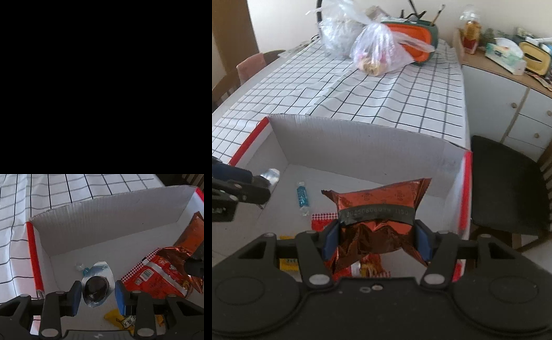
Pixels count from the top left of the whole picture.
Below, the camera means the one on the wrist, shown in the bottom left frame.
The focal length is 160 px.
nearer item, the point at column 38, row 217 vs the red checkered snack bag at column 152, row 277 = point at column 38, row 217
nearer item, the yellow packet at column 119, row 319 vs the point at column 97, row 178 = yellow packet at column 119, row 319
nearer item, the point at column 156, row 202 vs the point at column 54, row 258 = point at column 156, row 202
